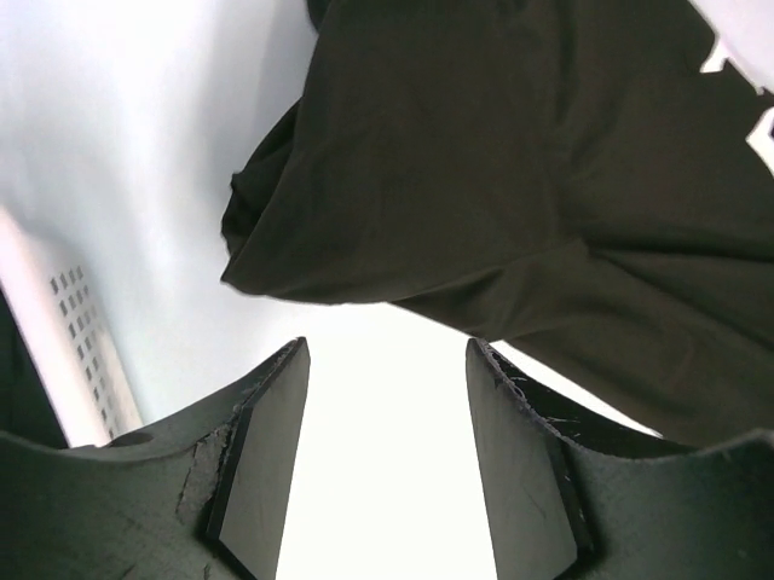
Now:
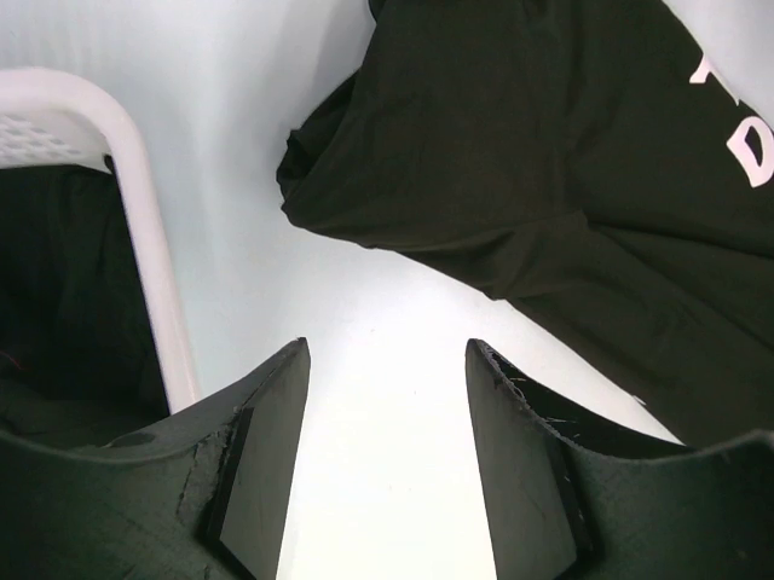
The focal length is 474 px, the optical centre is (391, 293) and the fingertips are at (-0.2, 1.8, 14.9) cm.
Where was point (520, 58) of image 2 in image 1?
[496, 64]
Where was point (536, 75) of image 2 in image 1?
[517, 82]
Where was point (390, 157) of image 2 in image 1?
[347, 204]
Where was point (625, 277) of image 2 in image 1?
[634, 304]
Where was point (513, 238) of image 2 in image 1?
[502, 276]
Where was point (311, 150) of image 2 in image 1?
[254, 201]
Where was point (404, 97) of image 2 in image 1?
[356, 131]
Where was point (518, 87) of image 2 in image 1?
[495, 101]
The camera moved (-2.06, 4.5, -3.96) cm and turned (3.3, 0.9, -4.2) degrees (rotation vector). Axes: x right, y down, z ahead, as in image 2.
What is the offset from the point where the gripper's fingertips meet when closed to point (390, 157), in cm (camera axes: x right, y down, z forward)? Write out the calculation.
Match in image 1: (347, 204)
Lens distortion: small
Corrected for the turn = (347, 204) rotated by (-3.3, -0.9, 4.2) degrees = (346, 229)
Disparity in y = 229 − 157 = 72 px
Pixels from centre = 229 − 293 = -64 px
Depth = (focal length × move down − pixels from centre × move ahead) ÷ disparity = (474 × 4.5 − (-64) × (-3.96)) ÷ 72 = (2133 − 253.44) ÷ 72 = 1879.56 ÷ 72 = 26.1 cm
Right of the camera = (x − centre x) × depth ÷ focal length = (390 − 391) × 26.1 ÷ 474 = -0.1 cm
Down from the camera = (y − centre y) × depth ÷ focal length = (157 − 293) × 26.1 ÷ 474 = -7.5 cm
Offset = (right, down, depth) − fingertips = (-0.1, -7.5, 26.1) − (-0.2, 1.8, 14.9) = (0.1, -9.3, 11.2) cm
Is that point where the fingertips would close? no
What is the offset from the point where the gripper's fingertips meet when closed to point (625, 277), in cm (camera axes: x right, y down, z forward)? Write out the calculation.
Match in image 1: (634, 304)
Lens distortion: small
Corrected for the turn = (634, 304) rotated by (-3.3, -0.9, 4.2) degrees = (623, 349)
Disparity in y = 349 − 277 = 72 px
Pixels from centre = 349 − 293 = 56 px
Depth = (focal length × move down − pixels from centre × move ahead) ÷ disparity = (474 × 4.5 − 56 × (-3.96)) ÷ 72 = (2133 − (-221.76)) ÷ 72 = 2354.76 ÷ 72 = 32.7 cm
Right of the camera ≈ 16.4 cm
Down from the camera ≈ -1.2 cm
Offset = (right, down, depth) − fingertips = (16.4, -1.2, 32.7) − (-0.2, 1.8, 14.9) = (16.6, -3.0, 17.8) cm
Is that point where the fingertips would close? no
